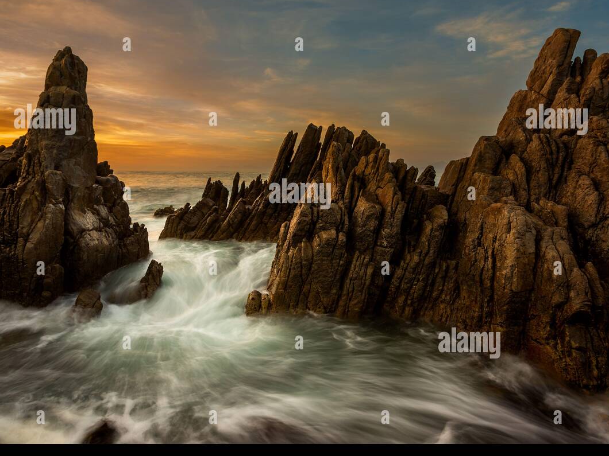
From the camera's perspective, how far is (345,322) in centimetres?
1600

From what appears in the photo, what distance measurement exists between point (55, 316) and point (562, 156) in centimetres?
2465

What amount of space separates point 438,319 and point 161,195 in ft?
222

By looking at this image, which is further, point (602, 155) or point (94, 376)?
point (602, 155)

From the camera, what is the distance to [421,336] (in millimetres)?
15035

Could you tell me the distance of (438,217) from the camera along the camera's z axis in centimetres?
1592

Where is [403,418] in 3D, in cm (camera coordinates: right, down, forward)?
(314, 604, 1079)

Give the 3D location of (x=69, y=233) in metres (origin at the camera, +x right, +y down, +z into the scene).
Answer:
(-12.03, 0.26, 17.00)

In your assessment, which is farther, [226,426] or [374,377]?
[374,377]

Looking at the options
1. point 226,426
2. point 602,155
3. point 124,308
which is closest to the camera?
point 226,426

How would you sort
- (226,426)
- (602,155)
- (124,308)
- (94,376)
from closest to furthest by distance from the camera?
1. (226,426)
2. (94,376)
3. (602,155)
4. (124,308)

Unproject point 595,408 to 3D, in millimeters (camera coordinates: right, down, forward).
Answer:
(9159, 5671, 10794)

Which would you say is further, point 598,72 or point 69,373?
point 598,72

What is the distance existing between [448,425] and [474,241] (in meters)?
7.50

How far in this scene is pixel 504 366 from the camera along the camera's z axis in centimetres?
1280

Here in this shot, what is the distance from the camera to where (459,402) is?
11471mm

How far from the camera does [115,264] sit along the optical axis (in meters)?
19.8

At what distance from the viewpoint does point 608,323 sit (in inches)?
465

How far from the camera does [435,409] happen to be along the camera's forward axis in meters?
11.2

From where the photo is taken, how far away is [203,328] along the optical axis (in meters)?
16.8

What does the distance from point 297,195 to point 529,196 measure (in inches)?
755

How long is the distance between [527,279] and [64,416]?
53.2ft
